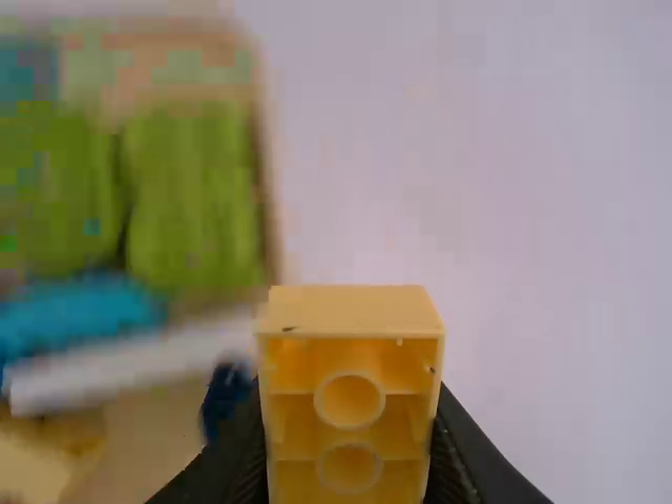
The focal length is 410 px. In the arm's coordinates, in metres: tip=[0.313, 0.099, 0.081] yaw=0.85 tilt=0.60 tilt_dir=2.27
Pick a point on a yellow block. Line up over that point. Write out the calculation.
Yellow block: pixel (350, 315)
Where the gripper would land: (347, 404)
Offset right in the picture ~ -0.002 m
Offset up in the picture ~ 0.021 m
Picture right, in the arm's axes = (cos(yaw), sin(yaw)) = (cos(0.85), sin(0.85)) = (0.660, 0.751)
Picture up, in the arm's axes = (-sin(yaw), cos(yaw)) = (-0.751, 0.660)
Move = offset right * picture right + offset up * picture up = -0.002 * (0.660, 0.751) + 0.021 * (-0.751, 0.660) = (-0.017, 0.012) m
New position = tip + move = (0.313, 0.099) + (-0.017, 0.012) = (0.296, 0.111) m
Length of the move = sqrt((-0.017)**2 + 0.012**2) = 0.021 m
Lined up to begin with (within 0.02 m)? 0.021 >= 0.02, so no
